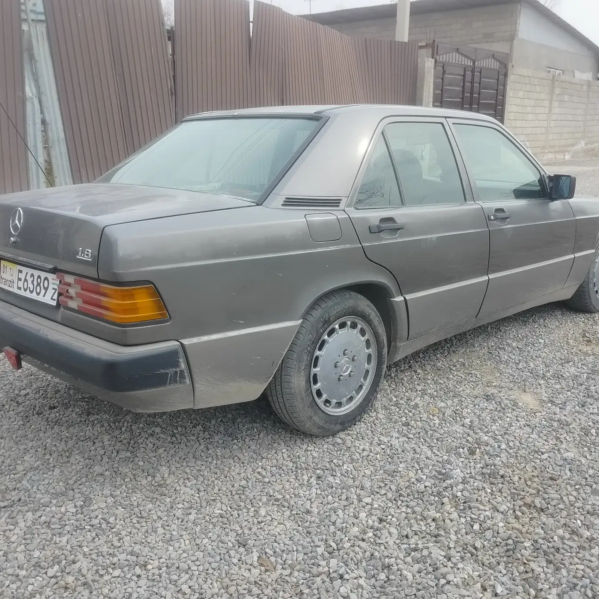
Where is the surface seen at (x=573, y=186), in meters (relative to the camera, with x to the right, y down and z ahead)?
(1.80, -0.74, 3.96)

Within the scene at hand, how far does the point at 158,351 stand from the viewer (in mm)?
2270

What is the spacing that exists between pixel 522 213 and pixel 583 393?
117 centimetres

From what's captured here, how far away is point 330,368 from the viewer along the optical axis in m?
2.87

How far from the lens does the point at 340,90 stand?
36.8 ft

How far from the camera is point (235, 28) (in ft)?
28.8

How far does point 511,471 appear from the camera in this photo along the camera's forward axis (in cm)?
265

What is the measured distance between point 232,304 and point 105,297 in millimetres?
478

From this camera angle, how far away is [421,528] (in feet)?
7.53

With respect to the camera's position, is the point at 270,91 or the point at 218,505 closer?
the point at 218,505

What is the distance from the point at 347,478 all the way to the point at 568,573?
3.02 feet

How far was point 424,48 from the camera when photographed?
1374 centimetres

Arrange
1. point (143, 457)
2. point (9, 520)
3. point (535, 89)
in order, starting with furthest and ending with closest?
point (535, 89) > point (143, 457) > point (9, 520)

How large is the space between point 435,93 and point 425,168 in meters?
11.9

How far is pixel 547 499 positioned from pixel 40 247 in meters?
2.28

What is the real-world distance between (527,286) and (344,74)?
8459 mm

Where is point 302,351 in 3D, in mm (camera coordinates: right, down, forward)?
(15, 229, 2703)

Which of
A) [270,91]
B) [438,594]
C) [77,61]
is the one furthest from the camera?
[270,91]

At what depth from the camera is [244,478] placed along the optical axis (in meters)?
2.65

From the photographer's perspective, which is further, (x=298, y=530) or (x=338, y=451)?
(x=338, y=451)

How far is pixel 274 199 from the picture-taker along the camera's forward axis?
265 cm

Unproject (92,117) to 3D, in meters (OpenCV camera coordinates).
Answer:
(-2.52, -2.22, 7.44)

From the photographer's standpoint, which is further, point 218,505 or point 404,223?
point 404,223
